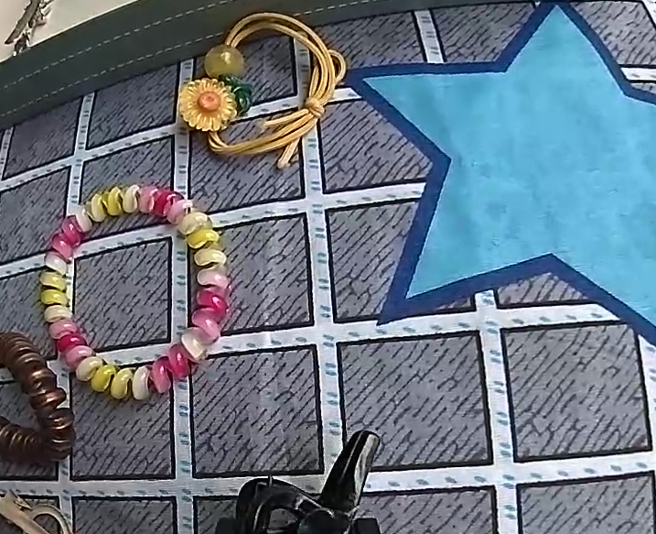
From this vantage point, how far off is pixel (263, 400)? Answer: Around 0.146 metres.
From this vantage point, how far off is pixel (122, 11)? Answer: Around 0.167 metres.
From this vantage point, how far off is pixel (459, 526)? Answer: Around 0.124 metres.
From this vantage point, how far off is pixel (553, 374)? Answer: Around 0.133 metres.
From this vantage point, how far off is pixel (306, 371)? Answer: Around 0.147 metres.
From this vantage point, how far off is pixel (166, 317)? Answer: Around 0.161 metres.
